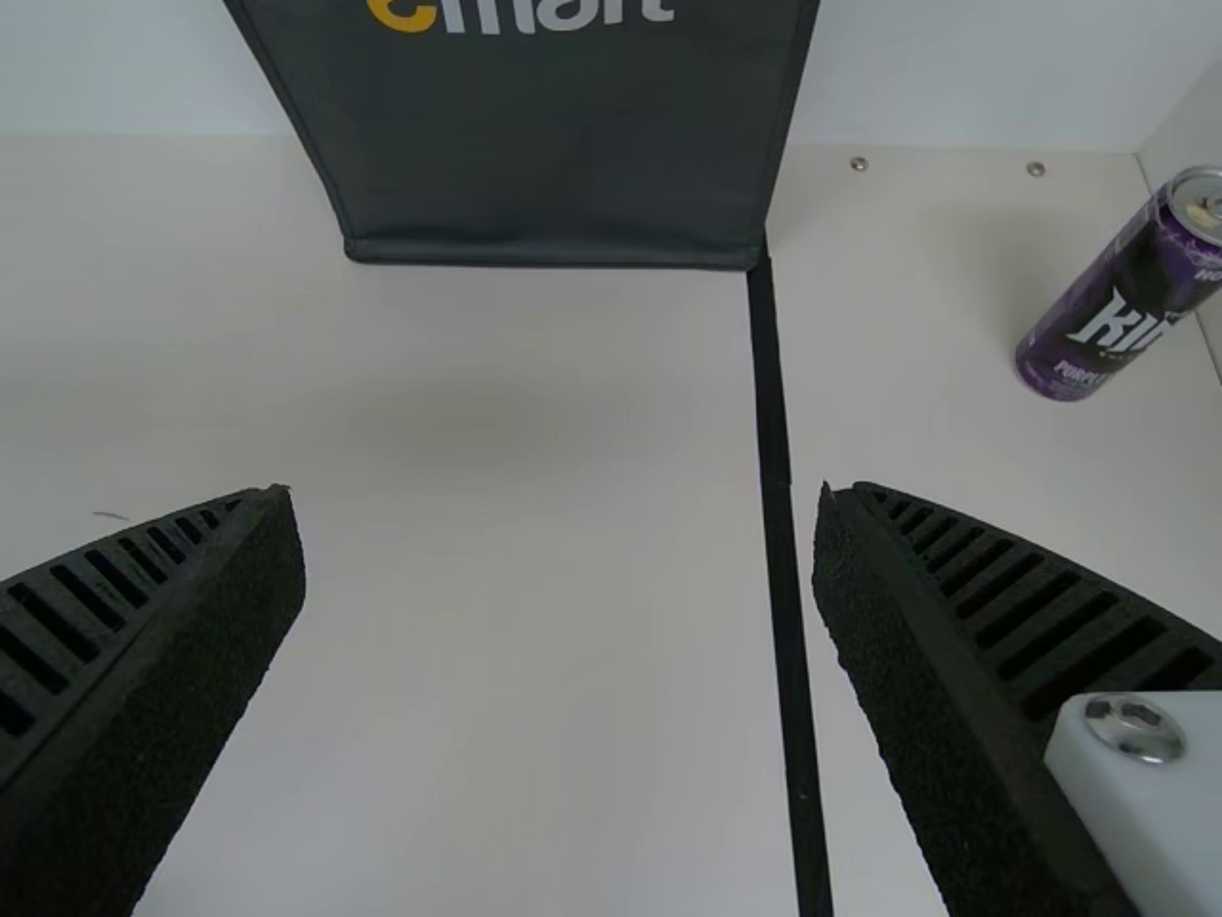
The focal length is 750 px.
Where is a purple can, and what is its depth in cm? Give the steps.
Location: (1123, 300)
Opposite edges: (1101, 252), (1173, 325)
Span in the image = √((1173 − 1101)² + (325 − 252)²) = 103 px
Physical span ≈ 5.6 cm
Depth = focal length × physical span / span in the image = 750 × 5.6 / 103 = 40.8 cm
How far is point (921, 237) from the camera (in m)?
0.56
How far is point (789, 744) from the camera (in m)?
0.41
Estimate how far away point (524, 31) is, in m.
0.38
